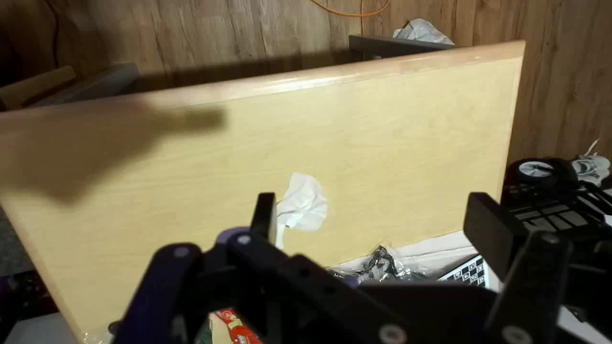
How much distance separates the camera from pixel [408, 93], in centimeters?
About 62.4 centimeters from the camera.
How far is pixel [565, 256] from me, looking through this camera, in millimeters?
I'd say 105 millimeters.
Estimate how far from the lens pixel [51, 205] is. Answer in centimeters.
Roughly 55.4 centimeters from the viewpoint.
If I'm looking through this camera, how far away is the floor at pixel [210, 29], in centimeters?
The floor at pixel [210, 29] sits about 124.9 centimeters away.
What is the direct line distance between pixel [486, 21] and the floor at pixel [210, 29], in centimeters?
My estimate is 115.9 centimeters.
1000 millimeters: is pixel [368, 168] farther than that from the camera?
No
